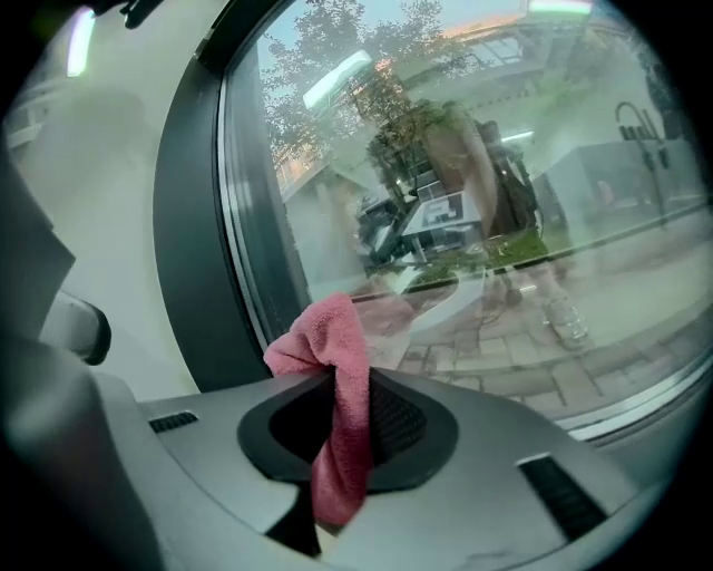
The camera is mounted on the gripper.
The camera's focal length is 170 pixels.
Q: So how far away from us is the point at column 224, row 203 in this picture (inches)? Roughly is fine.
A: Approximately 7 inches.
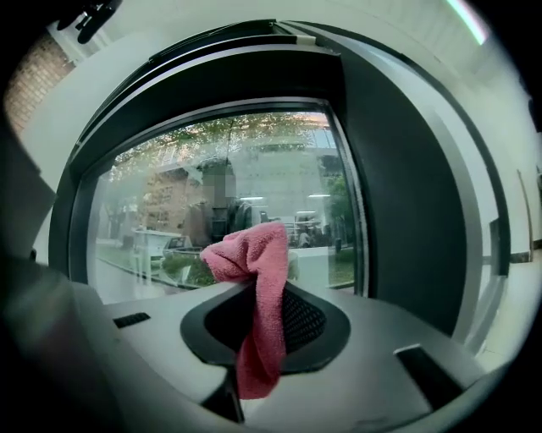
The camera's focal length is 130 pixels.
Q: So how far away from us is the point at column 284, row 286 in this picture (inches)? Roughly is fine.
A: Approximately 3 inches.
